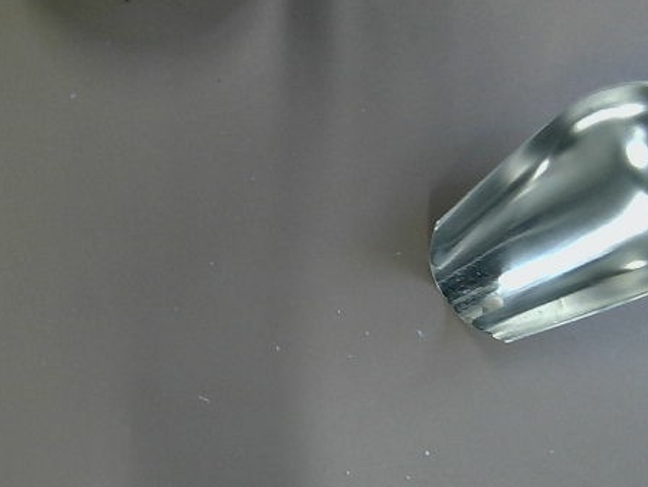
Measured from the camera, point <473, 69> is 35 centimetres away.
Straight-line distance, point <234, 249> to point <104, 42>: 13 centimetres.
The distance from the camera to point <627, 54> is 35 centimetres.
